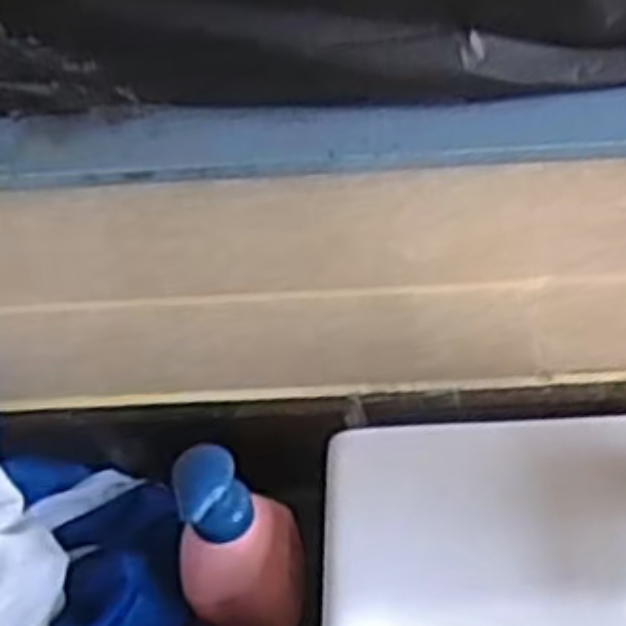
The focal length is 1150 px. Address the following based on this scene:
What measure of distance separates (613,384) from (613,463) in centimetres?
9.4

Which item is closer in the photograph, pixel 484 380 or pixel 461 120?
pixel 461 120

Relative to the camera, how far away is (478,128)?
1.733 feet

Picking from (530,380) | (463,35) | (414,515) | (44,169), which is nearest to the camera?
(463,35)

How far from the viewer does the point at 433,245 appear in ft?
2.063

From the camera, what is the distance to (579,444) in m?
0.633

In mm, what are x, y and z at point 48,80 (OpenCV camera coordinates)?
(-111, -97, 521)

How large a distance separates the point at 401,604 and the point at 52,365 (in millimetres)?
264

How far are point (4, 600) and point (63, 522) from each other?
9.2 cm

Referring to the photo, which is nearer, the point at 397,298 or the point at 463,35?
the point at 463,35

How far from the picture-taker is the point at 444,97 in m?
0.517

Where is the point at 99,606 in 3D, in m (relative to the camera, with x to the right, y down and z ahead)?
(-0.130, 0.180, 0.706)

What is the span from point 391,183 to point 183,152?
107 millimetres

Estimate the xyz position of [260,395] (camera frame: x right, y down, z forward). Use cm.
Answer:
(-3.2, 5.2, 72.6)

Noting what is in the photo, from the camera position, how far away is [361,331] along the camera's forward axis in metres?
0.688

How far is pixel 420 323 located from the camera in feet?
2.223

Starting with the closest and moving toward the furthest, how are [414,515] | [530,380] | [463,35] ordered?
[463,35] < [414,515] < [530,380]

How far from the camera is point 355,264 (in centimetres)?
65.0

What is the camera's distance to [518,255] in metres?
0.624

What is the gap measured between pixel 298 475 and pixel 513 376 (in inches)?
5.97

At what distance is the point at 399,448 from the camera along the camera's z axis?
653 millimetres

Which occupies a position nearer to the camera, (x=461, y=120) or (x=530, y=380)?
(x=461, y=120)

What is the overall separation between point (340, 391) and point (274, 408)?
44 mm
